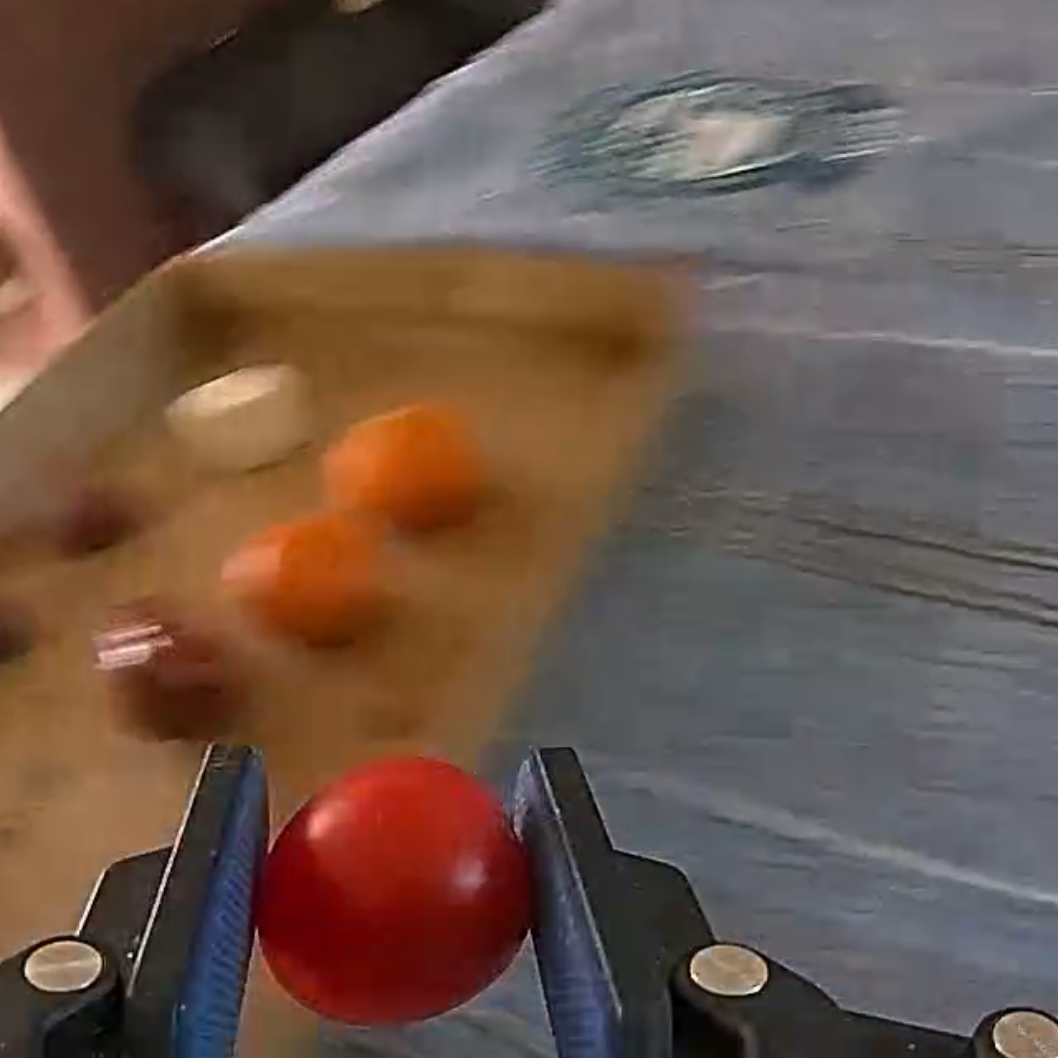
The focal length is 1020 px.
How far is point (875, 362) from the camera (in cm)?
27.8
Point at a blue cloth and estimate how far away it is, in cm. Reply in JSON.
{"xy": [1043, 455], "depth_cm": 23.3}
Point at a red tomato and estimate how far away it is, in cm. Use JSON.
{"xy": [392, 888], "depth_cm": 10.1}
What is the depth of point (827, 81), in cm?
41.4
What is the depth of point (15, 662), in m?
0.285
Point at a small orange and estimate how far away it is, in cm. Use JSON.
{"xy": [410, 463], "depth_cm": 26.8}
